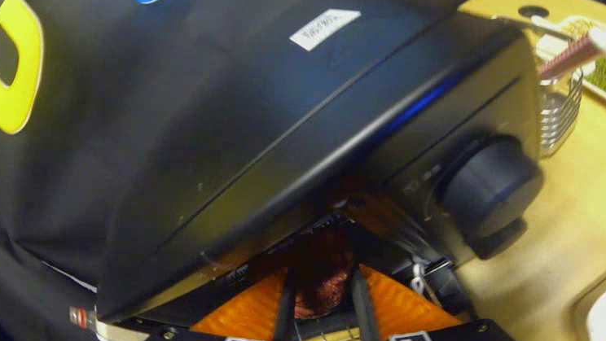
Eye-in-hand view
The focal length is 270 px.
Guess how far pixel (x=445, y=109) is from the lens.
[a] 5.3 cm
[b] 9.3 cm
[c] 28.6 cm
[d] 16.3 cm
[a]

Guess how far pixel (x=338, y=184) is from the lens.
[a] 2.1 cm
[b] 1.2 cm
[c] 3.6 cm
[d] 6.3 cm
[d]

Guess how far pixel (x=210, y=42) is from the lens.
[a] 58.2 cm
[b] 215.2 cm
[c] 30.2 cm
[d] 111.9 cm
[c]

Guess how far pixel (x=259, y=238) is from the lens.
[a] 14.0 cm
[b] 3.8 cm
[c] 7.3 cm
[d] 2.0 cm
[c]

